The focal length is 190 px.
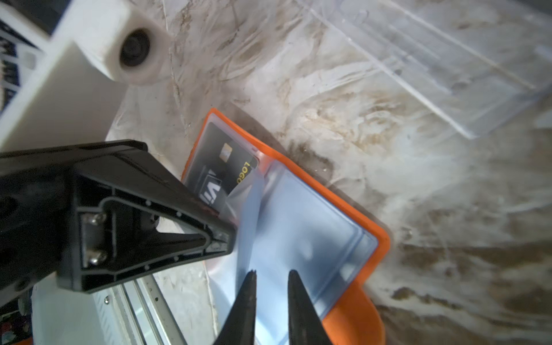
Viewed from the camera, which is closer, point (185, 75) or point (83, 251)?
point (83, 251)

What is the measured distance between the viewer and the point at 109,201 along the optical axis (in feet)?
0.313

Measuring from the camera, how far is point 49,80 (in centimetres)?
8.4

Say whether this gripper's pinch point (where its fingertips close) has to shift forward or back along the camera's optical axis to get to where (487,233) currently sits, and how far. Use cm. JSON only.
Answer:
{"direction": "back", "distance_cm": 1.8}

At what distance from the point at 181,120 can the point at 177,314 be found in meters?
0.177

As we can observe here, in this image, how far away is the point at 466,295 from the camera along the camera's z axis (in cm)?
7.9

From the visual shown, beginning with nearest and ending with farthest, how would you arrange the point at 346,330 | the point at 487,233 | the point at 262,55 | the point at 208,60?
the point at 487,233, the point at 346,330, the point at 262,55, the point at 208,60

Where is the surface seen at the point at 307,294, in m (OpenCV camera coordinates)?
(0.014, 0.046, 0.076)

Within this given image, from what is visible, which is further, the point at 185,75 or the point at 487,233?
the point at 185,75

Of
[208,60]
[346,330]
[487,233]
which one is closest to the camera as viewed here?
[487,233]

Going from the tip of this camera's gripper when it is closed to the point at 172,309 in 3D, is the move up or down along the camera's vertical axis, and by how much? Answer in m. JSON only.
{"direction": "down", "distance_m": 0.076}

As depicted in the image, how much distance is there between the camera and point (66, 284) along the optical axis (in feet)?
0.320

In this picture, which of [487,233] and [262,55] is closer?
[487,233]

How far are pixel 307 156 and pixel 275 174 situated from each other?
23mm

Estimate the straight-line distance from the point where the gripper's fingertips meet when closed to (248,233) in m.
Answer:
0.029

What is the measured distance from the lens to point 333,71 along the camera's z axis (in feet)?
0.379

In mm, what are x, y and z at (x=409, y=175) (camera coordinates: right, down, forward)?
(65, 2, 92)

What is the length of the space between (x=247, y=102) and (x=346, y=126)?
79mm

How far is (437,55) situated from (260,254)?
0.138 m

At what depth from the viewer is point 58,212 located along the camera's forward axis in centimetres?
8.9

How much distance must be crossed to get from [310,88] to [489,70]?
7.9 centimetres

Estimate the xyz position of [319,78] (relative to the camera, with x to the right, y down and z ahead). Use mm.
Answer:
(29, -54, 120)

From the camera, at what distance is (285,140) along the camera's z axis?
5.15 inches

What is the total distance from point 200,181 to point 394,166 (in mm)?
129

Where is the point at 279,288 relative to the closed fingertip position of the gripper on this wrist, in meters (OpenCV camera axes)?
(0.006, 0.018, 0.027)

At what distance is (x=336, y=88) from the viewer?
114mm

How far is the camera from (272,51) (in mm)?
141
